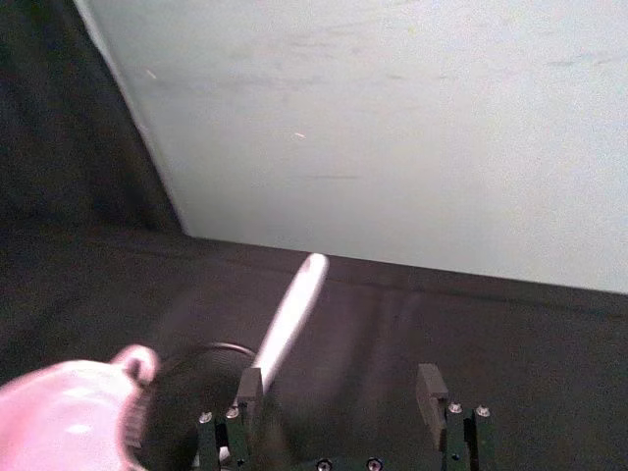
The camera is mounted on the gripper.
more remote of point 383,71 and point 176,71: point 176,71
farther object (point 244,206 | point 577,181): point 244,206
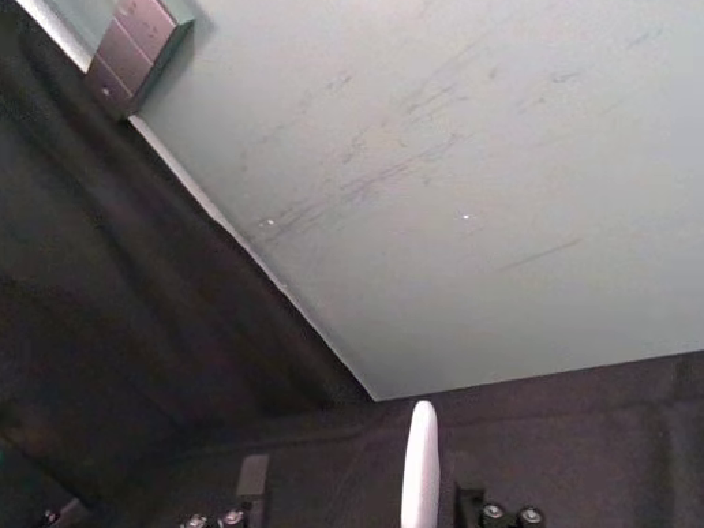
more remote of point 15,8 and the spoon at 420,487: point 15,8
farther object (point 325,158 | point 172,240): point 172,240
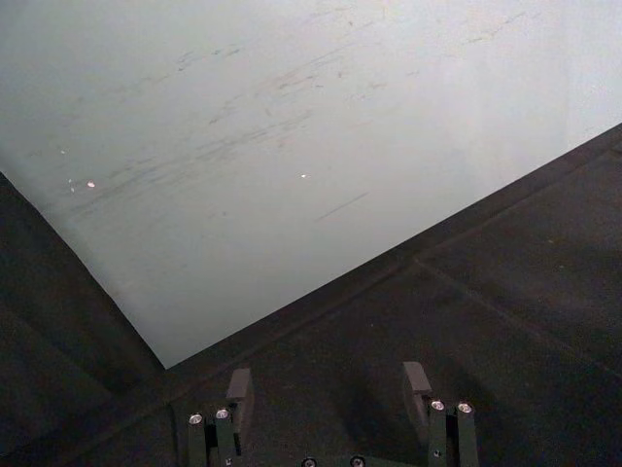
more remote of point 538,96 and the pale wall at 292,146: point 538,96
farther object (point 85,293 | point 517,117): point 517,117
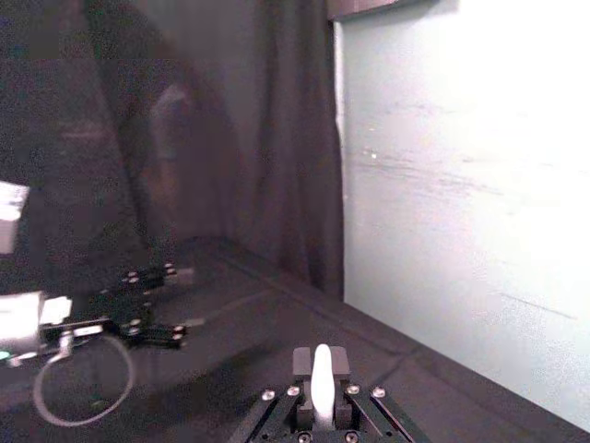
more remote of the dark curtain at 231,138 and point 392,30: the dark curtain at 231,138
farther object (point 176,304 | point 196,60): point 196,60
